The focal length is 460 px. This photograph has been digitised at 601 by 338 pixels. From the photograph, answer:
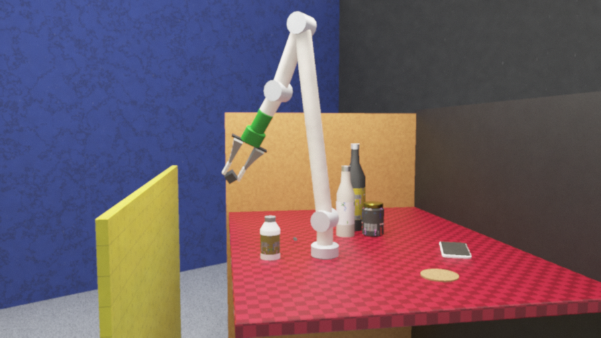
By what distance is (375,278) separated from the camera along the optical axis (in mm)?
1087

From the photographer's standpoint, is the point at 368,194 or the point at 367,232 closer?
the point at 367,232

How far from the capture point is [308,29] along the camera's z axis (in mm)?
1242

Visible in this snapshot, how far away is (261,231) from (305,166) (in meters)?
0.79

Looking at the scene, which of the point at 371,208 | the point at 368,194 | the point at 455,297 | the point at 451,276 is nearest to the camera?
the point at 455,297

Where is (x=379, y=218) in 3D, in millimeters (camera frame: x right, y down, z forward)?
(257, 161, 1498)

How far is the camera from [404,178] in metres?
2.08

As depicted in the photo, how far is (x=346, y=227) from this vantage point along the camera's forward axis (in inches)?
59.17

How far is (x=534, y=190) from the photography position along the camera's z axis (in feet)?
4.20

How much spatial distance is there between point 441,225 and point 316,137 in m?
0.71

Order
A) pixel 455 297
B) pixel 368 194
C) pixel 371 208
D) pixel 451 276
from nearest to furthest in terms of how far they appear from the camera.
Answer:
pixel 455 297, pixel 451 276, pixel 371 208, pixel 368 194

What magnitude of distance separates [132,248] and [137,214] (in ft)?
0.31

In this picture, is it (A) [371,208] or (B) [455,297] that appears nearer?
(B) [455,297]

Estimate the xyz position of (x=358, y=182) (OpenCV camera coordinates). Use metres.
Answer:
(0.199, 0.045, 1.578)

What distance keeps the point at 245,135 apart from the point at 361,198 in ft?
1.60

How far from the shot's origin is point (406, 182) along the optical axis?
2.08 metres

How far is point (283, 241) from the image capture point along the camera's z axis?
4.737 ft

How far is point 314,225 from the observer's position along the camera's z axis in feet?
4.10

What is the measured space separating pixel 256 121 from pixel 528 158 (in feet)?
2.56

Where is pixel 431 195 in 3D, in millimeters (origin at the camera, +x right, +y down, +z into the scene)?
(547, 111, 1919)

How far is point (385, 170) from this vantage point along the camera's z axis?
6.768 feet

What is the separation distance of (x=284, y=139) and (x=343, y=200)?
571 mm

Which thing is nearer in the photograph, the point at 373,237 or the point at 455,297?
the point at 455,297
